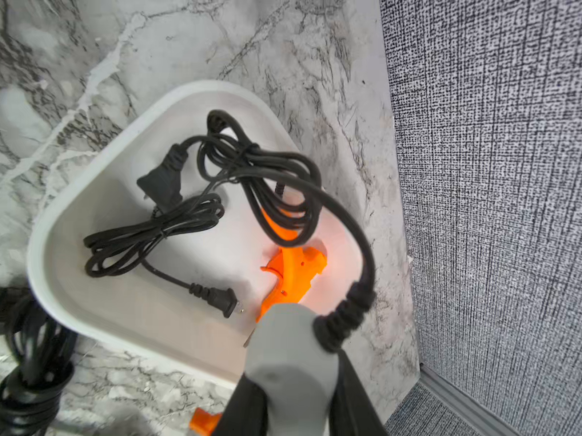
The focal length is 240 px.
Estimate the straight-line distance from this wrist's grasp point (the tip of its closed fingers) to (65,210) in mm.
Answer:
127

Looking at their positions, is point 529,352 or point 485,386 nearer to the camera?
point 529,352

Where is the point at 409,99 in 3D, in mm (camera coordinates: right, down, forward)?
(153, -144, 315)

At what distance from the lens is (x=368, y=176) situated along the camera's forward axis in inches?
12.47

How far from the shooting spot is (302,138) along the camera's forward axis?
251 millimetres

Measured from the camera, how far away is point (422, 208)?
38.3cm

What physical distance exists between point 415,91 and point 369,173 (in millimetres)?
110

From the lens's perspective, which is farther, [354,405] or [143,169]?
[143,169]

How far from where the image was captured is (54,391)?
163 mm

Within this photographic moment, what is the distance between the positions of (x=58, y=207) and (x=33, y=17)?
108 millimetres

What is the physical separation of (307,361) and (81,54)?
0.676 ft

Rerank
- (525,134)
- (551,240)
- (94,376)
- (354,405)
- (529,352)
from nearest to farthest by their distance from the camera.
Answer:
(354,405)
(94,376)
(525,134)
(551,240)
(529,352)

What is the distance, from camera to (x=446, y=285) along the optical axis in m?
0.427

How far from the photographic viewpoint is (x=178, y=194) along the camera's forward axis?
180mm

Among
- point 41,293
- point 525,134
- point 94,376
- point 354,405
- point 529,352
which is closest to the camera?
point 354,405

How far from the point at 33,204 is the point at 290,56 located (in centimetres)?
21.9

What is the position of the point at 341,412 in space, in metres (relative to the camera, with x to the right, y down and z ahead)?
(0.013, 0.047, 0.062)

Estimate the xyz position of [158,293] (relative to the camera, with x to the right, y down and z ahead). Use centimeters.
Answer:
(-11.3, 6.1, 21.0)

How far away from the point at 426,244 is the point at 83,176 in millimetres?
444

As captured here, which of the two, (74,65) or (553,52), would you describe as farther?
(553,52)

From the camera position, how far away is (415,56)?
289 mm

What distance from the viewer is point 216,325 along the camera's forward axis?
24.9cm

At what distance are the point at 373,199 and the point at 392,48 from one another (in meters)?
0.173

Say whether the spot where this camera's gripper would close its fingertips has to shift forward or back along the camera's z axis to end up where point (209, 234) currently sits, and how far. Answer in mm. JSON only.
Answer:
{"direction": "forward", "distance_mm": 127}

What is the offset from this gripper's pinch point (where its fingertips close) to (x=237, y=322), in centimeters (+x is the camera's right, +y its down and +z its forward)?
(-5.8, 5.3, 16.7)

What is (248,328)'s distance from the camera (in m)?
0.271

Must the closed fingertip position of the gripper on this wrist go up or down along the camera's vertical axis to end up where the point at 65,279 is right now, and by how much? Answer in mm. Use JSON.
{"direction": "up", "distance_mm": 20}
